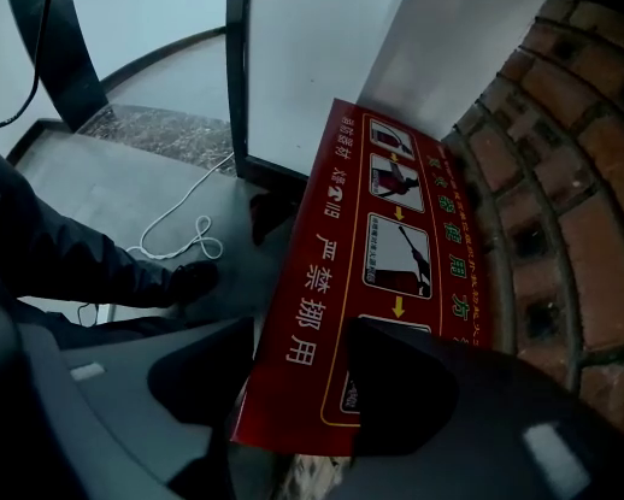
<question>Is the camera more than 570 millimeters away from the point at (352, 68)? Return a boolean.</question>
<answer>false</answer>
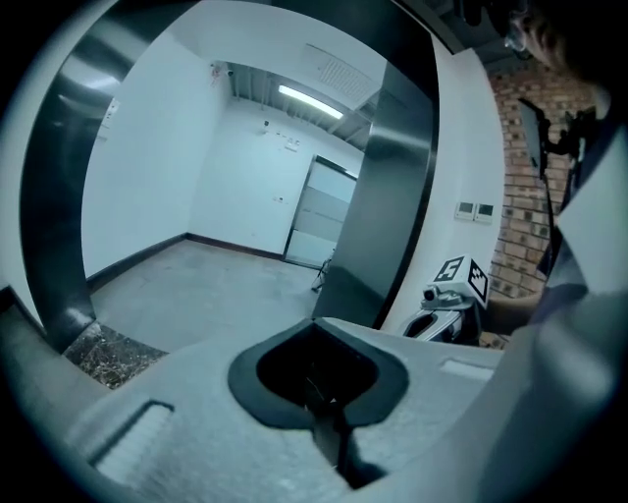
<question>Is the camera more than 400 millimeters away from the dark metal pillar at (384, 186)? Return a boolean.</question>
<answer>true</answer>
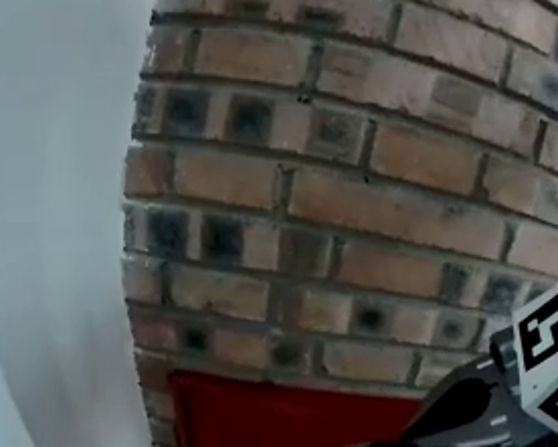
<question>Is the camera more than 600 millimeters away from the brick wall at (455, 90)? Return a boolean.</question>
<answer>false</answer>
